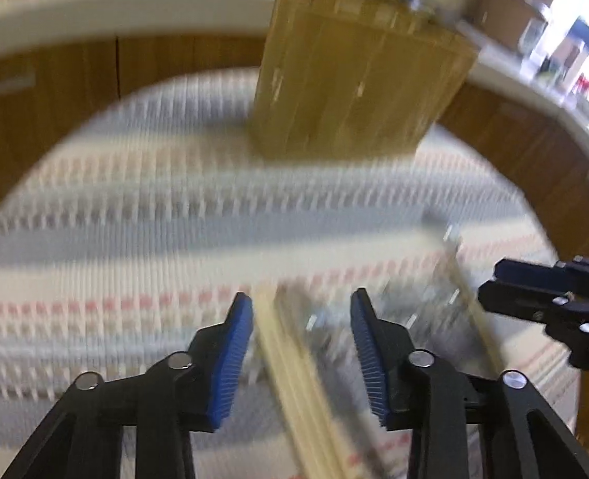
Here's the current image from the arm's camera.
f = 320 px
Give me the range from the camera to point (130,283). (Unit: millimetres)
184 millimeters

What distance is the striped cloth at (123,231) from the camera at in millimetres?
201 millimeters

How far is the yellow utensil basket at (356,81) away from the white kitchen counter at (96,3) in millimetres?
260 millimeters

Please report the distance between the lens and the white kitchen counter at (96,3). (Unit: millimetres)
195 millimeters

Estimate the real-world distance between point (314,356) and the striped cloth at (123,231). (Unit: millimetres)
153 millimeters

